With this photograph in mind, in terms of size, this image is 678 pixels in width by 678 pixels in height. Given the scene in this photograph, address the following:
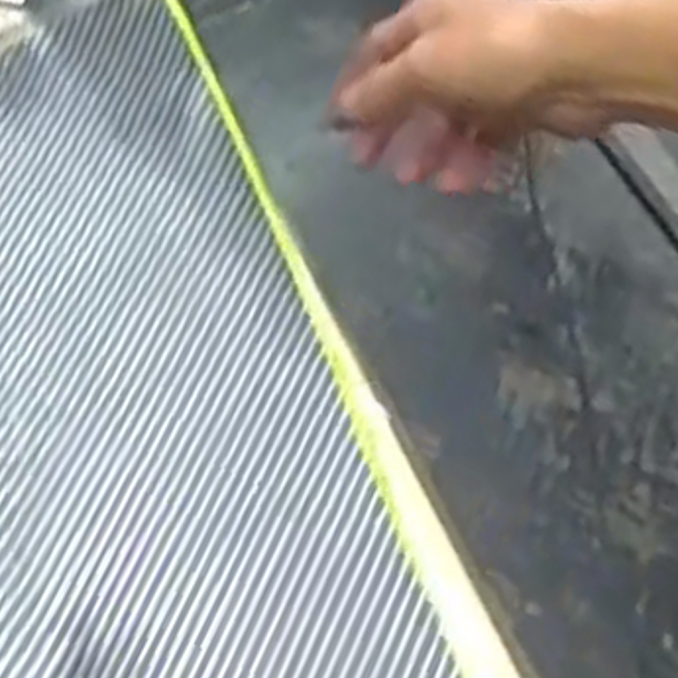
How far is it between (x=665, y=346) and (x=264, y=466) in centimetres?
102.5

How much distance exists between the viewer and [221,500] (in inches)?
23.09

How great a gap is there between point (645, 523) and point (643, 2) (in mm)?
1040

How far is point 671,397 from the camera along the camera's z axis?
4.954 ft

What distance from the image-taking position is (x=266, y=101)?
1.831 metres

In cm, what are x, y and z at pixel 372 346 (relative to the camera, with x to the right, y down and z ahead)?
(3.9, 0.8, 158.8)

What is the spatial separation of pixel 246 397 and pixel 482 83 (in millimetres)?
173

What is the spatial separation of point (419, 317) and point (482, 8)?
106.8cm

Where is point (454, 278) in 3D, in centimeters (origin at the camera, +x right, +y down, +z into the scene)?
(13.6, -7.2, 161.9)

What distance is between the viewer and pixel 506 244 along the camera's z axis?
163.7 centimetres

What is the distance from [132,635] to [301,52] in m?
1.363

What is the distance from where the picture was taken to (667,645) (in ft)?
4.545

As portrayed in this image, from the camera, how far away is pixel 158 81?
0.713 metres

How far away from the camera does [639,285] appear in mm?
1579

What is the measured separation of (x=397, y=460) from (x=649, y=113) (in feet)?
0.589

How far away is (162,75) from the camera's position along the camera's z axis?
2.339ft

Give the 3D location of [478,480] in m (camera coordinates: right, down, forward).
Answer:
(0.151, 0.152, 1.504)

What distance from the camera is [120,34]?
729 mm
